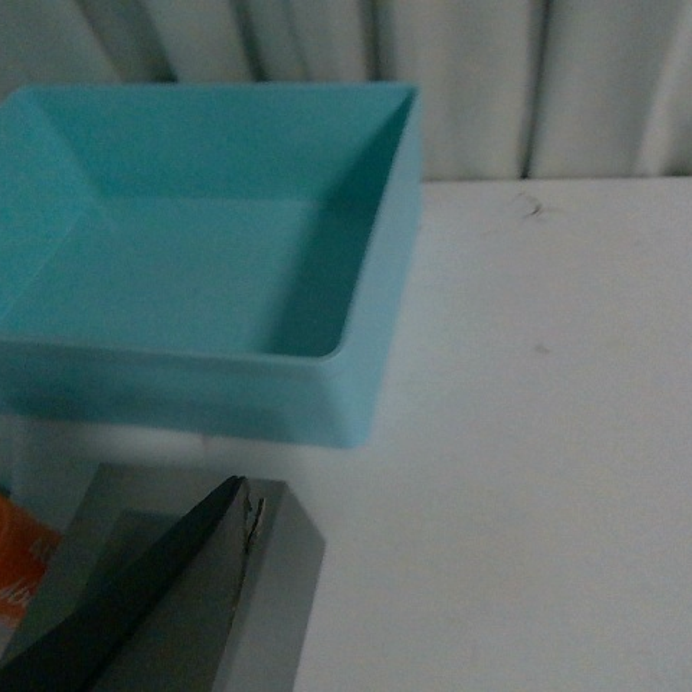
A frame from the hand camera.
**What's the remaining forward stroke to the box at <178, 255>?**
Approximately 36.5 cm.

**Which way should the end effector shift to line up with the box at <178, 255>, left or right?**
Left.

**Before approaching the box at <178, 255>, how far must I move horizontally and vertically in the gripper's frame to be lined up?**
20.0 cm to the left, 9.5 cm down.

